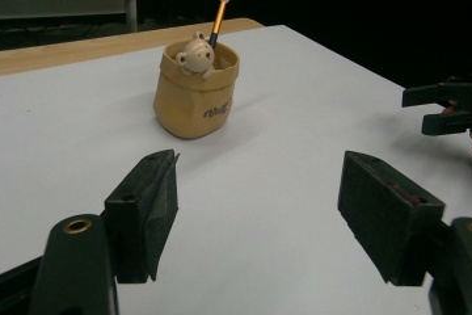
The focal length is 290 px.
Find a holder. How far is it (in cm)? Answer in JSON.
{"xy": [194, 92], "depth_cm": 26.5}
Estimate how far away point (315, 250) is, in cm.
23.8
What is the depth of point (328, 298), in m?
0.21
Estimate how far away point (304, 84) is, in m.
0.45
